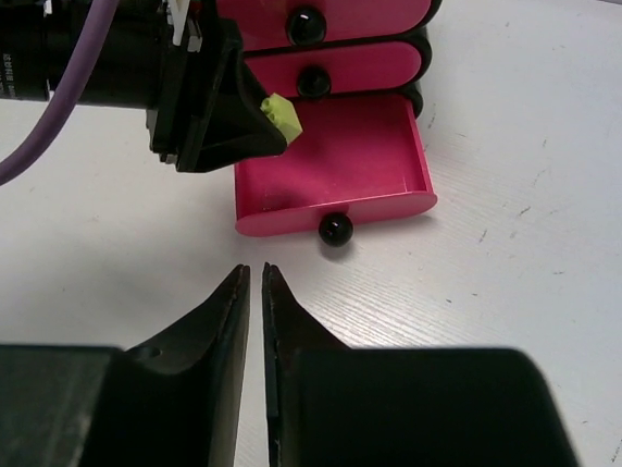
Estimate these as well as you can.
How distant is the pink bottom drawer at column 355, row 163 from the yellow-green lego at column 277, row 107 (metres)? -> Straight line: 0.136 m.
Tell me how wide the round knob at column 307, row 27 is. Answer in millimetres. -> Roughly 27 mm.
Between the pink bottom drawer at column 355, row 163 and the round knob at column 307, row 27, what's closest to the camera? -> That's the round knob.
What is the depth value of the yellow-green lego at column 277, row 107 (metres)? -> Roughly 0.312 m.
